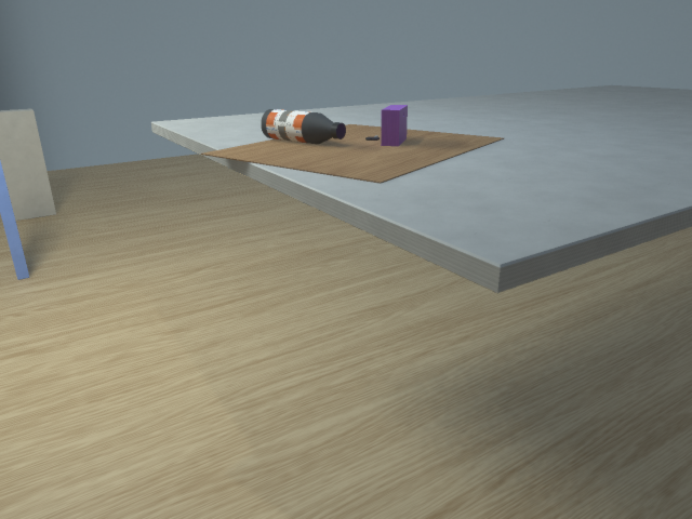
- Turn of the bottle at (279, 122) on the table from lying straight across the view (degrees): 37
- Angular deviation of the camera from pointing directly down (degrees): 68
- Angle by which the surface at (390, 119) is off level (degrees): 90
